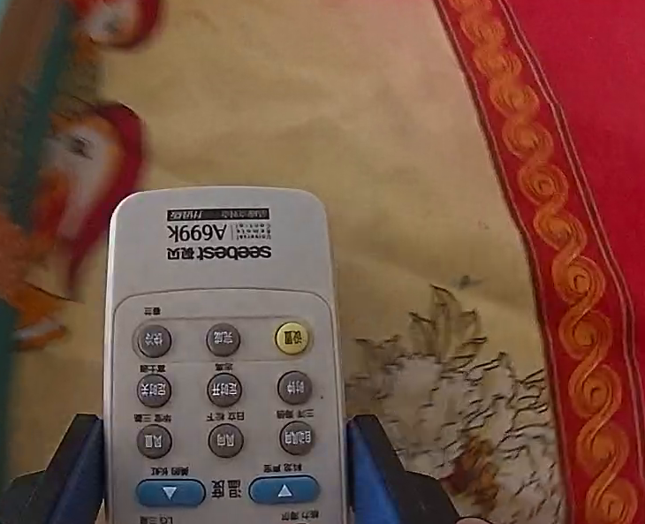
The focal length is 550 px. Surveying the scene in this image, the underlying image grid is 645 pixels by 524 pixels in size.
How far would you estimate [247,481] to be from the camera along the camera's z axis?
10.6 cm

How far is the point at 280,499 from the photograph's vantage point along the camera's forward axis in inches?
4.17

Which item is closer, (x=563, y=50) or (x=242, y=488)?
(x=242, y=488)

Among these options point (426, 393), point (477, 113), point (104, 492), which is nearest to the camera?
point (104, 492)

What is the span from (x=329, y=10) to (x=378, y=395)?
0.172 metres

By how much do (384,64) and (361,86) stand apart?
0.051 ft

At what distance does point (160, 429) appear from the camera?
0.349ft

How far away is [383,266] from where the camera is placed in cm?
19.0

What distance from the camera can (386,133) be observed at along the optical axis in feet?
0.686

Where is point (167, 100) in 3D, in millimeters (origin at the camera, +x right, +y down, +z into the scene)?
(-66, -72, 227)

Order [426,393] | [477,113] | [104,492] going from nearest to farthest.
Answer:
[104,492]
[426,393]
[477,113]

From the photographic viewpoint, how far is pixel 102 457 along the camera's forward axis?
101 mm

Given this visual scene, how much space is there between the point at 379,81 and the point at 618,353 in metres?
0.140

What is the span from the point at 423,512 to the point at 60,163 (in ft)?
0.678

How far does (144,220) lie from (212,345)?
3.5 cm

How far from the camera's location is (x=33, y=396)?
183 mm

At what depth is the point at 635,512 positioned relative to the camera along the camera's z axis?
5.99 inches

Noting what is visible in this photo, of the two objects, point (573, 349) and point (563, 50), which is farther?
point (563, 50)

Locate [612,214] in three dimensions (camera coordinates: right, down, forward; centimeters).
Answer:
(11.5, -1.9, 19.2)

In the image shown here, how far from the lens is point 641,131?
0.666 ft

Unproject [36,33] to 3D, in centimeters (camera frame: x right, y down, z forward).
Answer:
(-12.7, -10.9, 21.1)

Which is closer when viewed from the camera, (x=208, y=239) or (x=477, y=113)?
(x=208, y=239)

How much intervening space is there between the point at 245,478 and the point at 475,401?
0.303 feet
